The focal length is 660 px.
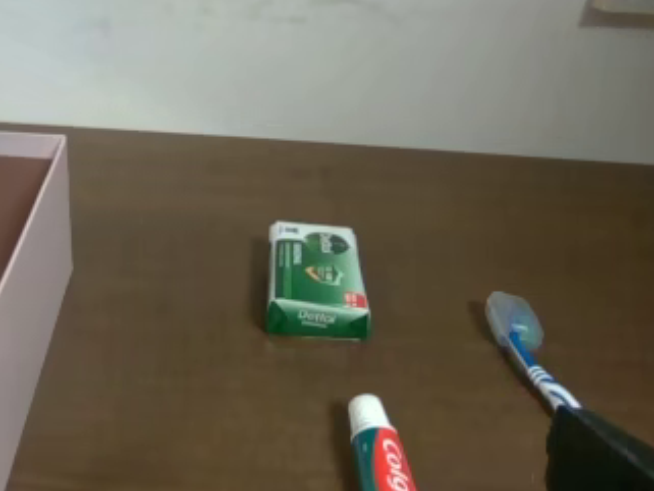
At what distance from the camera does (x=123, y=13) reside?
54.3 centimetres

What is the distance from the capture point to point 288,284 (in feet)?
1.26

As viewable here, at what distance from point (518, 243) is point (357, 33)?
0.742ft

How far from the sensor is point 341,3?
57.3 cm

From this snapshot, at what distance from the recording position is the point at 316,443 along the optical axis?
12.67 inches

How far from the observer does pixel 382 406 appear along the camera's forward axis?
0.35 meters

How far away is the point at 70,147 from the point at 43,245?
275 mm

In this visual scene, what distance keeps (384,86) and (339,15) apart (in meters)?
0.08

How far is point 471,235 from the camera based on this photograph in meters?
0.53

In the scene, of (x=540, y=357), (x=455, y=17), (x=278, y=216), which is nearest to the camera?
(x=540, y=357)

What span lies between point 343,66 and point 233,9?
11.2 cm

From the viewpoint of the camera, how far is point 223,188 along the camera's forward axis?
52.5cm

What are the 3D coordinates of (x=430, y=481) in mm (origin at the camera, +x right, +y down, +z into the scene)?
(44, 105, 316)

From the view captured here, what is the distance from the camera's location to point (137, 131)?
60.1 centimetres

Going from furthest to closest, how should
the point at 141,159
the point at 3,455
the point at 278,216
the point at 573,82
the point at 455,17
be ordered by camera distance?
the point at 573,82 → the point at 455,17 → the point at 141,159 → the point at 278,216 → the point at 3,455

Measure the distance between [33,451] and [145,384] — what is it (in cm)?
6.6

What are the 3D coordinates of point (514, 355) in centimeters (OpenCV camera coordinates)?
(10.1, 6.0, 39.7)

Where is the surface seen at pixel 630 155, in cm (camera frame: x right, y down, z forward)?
(28.8, -8.9, 70.1)

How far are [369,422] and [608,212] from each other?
1.203 ft

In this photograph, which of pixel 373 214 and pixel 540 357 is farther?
pixel 373 214

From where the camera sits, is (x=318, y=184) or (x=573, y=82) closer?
(x=318, y=184)

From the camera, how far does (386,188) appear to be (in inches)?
22.56
